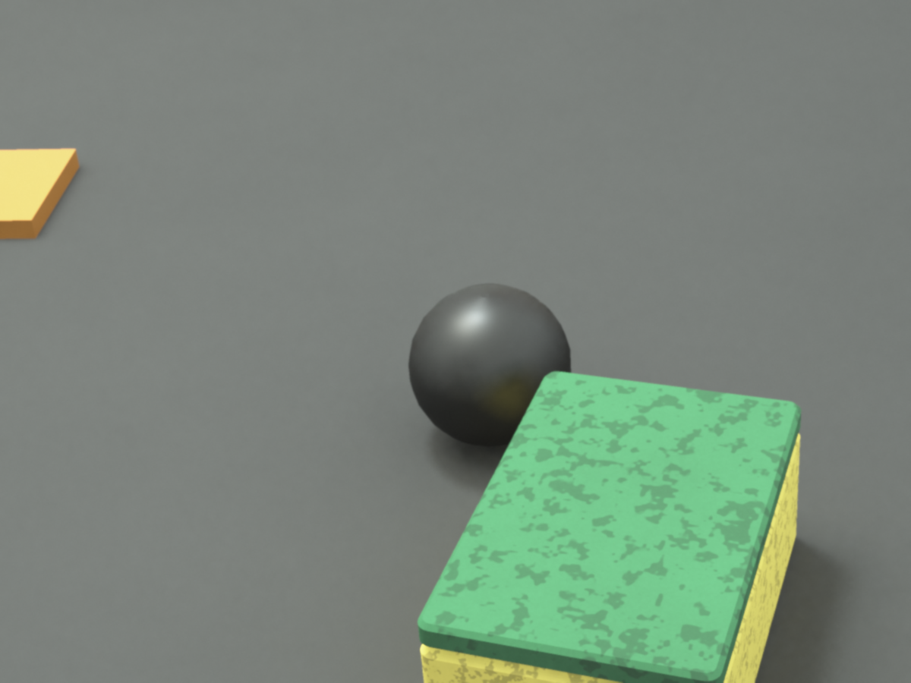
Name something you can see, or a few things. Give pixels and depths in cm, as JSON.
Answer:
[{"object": "ball", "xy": [484, 361], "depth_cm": 41.2}]

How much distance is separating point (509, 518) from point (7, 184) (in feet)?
0.900

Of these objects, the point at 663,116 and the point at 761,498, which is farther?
the point at 663,116

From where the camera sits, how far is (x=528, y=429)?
379 millimetres

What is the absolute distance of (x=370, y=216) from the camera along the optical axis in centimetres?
54.2

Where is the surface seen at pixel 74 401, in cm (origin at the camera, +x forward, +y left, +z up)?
(46.8, 10.1, -1.6)

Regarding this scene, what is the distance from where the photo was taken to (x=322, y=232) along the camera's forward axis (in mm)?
536

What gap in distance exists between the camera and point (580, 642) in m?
0.322

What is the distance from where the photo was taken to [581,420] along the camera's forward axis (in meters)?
0.380

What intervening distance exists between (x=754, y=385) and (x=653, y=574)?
127 millimetres

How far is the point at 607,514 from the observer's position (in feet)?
1.155

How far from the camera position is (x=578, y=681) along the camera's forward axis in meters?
0.324

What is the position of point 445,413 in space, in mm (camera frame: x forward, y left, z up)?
(419, 2, -17)

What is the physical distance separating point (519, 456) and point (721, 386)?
0.099 m

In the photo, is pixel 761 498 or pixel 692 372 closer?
pixel 761 498

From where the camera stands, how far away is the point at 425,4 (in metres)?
0.685

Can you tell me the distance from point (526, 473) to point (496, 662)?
5.0 centimetres

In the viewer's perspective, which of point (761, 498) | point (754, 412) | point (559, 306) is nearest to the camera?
point (761, 498)
